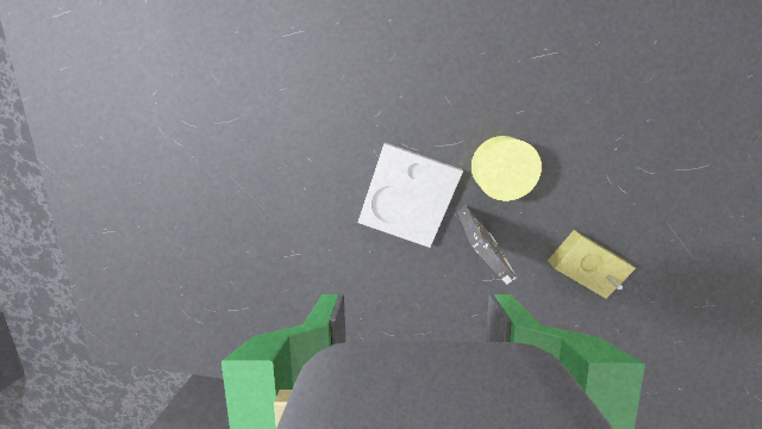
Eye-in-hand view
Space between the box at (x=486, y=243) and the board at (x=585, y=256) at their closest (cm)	6 cm
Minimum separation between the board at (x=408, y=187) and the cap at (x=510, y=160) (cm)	1 cm
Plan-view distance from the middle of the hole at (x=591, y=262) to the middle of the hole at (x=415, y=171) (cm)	19 cm
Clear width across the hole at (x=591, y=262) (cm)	2 cm
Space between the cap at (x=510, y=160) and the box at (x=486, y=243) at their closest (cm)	2 cm
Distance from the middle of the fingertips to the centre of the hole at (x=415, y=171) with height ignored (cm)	3 cm
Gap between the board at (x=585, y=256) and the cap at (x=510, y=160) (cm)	8 cm
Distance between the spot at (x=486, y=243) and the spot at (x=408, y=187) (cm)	10 cm
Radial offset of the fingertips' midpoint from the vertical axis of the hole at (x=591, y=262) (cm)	18 cm
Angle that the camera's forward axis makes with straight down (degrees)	20°
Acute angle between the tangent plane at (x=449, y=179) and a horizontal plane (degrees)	0°
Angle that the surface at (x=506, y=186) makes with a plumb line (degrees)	90°
